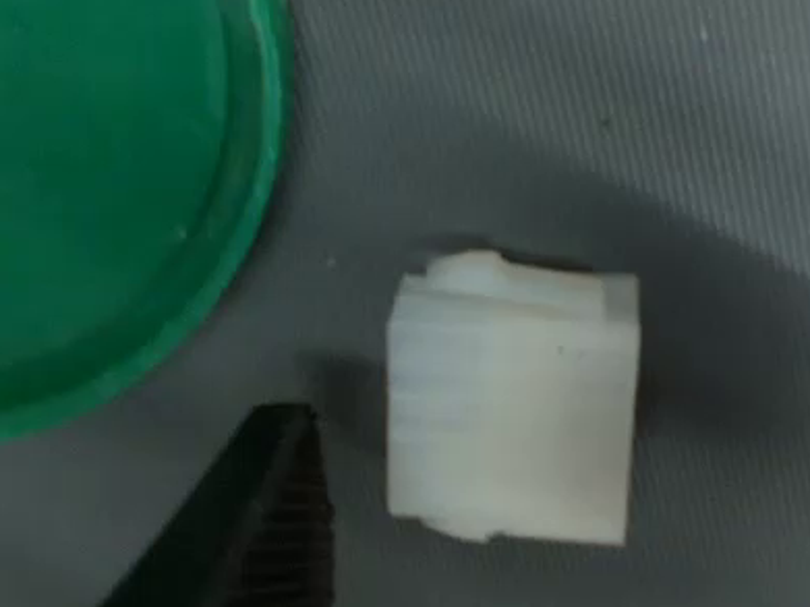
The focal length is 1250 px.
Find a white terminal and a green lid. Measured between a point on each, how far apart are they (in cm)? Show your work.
White terminal: at (510, 357), depth: about 12.0 cm
Green lid: at (92, 23), depth: about 12.2 cm
Difference in the image plane: about 5.1 cm
Depth difference = 12.2 - 12.0 = 0.2 cm
Total distance = sqrt(difference in the image plane^2 + depth difference^2) = sqrt(5.1^2 + 0.2^2) = 5.1 cm
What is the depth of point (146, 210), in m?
0.128
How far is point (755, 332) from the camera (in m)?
0.130
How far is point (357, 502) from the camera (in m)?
0.142
